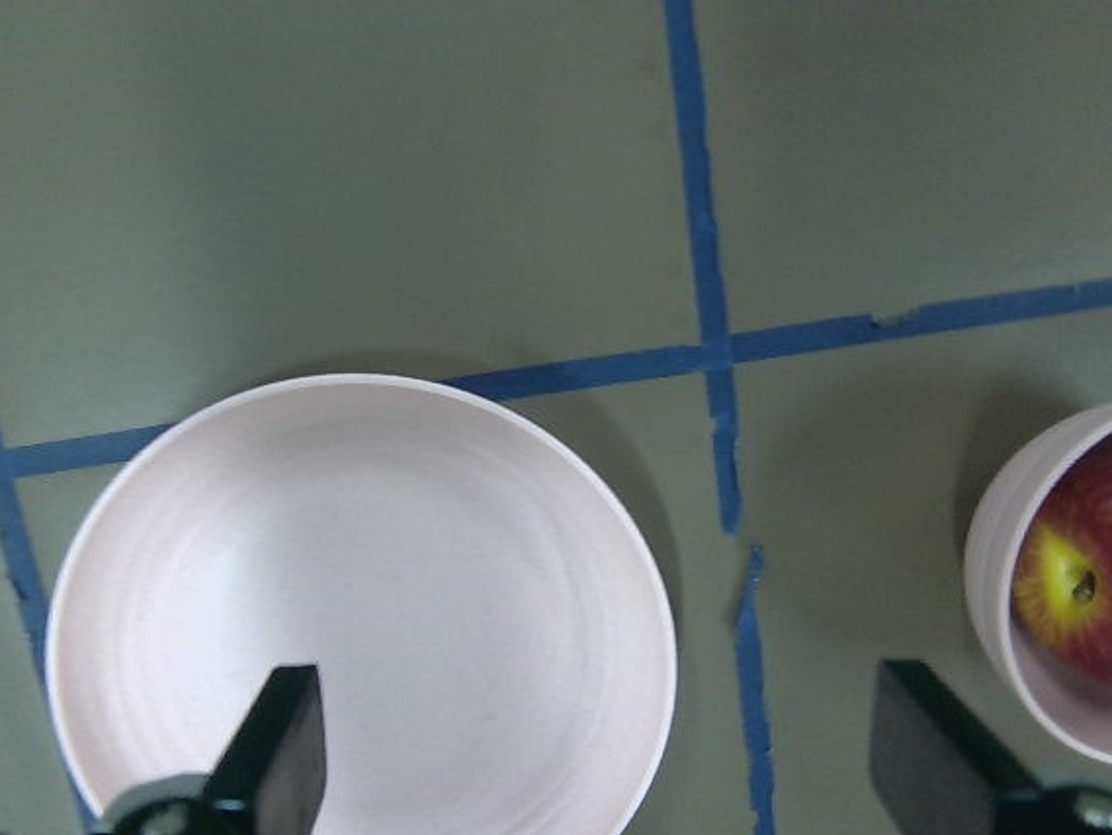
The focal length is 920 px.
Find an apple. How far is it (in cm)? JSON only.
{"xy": [1075, 575], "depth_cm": 29.0}
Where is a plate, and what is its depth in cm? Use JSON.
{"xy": [382, 528], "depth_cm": 30.7}
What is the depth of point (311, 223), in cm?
29.0
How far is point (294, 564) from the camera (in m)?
0.306
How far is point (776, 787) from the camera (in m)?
0.342
